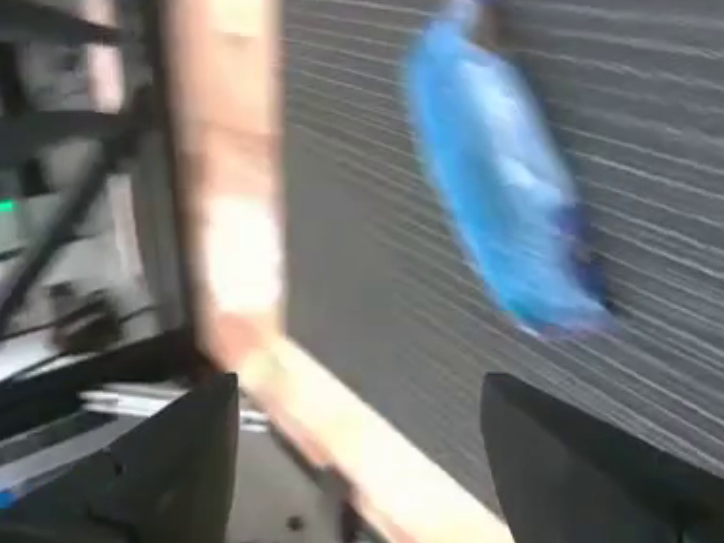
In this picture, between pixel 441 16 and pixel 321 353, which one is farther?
pixel 321 353

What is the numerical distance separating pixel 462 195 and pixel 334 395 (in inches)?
8.06

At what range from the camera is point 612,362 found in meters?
0.220

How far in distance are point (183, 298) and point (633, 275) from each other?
15.70 inches

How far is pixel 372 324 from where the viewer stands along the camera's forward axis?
0.331 metres

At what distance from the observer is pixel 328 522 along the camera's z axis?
41.5cm

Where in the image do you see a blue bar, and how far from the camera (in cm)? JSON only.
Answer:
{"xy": [502, 174], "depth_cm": 20.8}

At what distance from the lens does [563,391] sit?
0.241 meters

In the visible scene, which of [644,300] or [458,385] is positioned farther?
[458,385]

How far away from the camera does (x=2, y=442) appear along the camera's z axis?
1.493 feet

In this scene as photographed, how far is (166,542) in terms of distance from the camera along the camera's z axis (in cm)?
6.5

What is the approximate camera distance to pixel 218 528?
0.087 m

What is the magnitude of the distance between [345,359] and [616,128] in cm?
20.8

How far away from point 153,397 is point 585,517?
0.467 metres

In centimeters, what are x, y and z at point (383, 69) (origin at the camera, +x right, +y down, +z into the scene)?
(0.9, -8.7, 27.2)

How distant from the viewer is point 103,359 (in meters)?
0.495

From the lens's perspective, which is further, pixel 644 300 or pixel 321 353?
pixel 321 353

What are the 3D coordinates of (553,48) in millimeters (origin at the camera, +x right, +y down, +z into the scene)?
(61, -71, 207)
